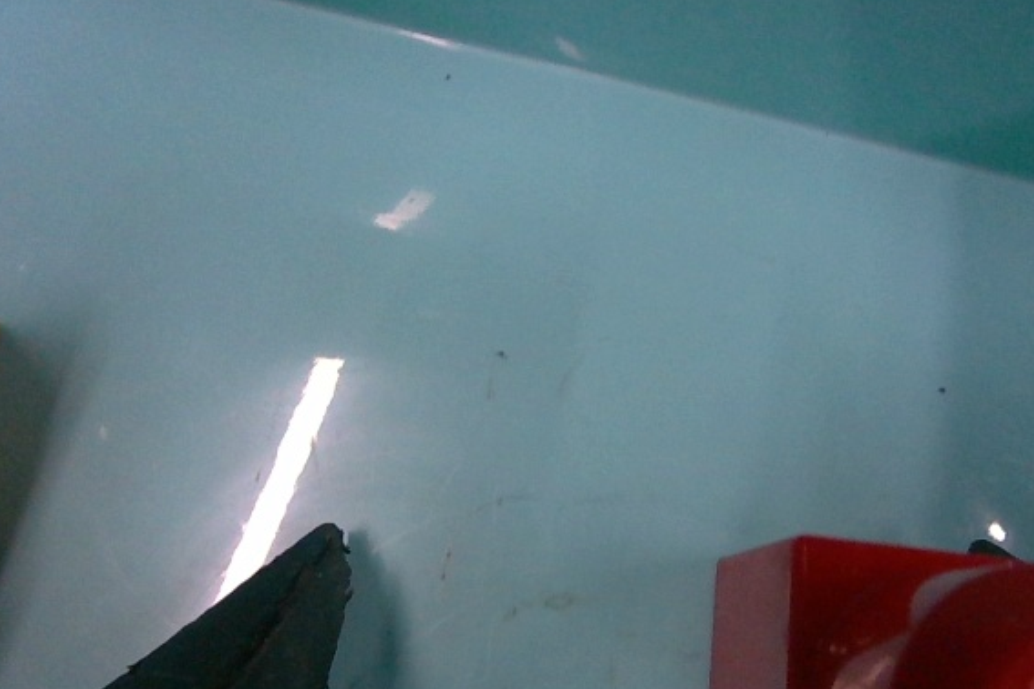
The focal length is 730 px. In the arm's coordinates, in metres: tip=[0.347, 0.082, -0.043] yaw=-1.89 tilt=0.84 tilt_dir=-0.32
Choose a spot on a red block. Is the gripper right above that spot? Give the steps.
Red block: at (936, 684)
Going straight down, the gripper lands at: (644, 559)
Offset right in the image ~ 0.019 m
Offset up in the image ~ -0.014 m
Image right, in the arm's axes = (cos(yaw), sin(yaw)) = (cos(-1.89), sin(-1.89)) = (-0.314, -0.949)
Image up, in the arm's axes = (-sin(yaw), cos(yaw)) = (0.949, -0.314)
Move = offset right * image right + offset up * image up = 0.019 * (-0.314, -0.949) + (-0.014) * (0.949, -0.314) = (-0.019, -0.014) m
New position = tip + move = (0.347, 0.082) + (-0.019, -0.014) = (0.328, 0.068) m
Distance to move = sqrt((-0.019)**2 + (-0.014)**2) = 0.024 m
Lined up (within 0.02 m)? 0.024 >= 0.02, so no
